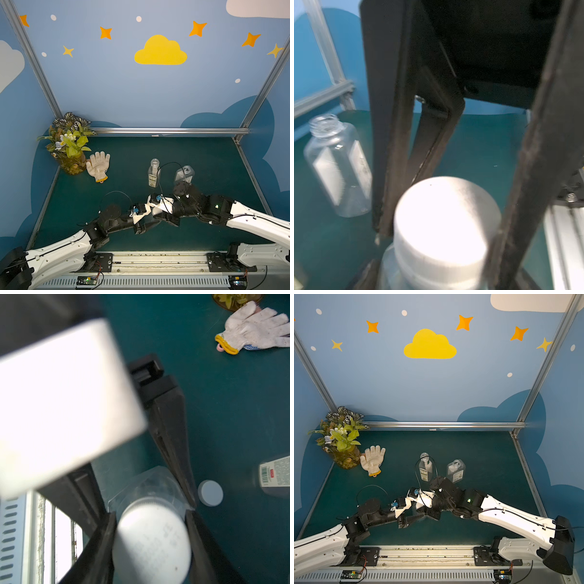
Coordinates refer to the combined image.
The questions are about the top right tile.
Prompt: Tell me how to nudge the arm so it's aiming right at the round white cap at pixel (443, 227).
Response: 0 centimeters left and 4 centimeters up

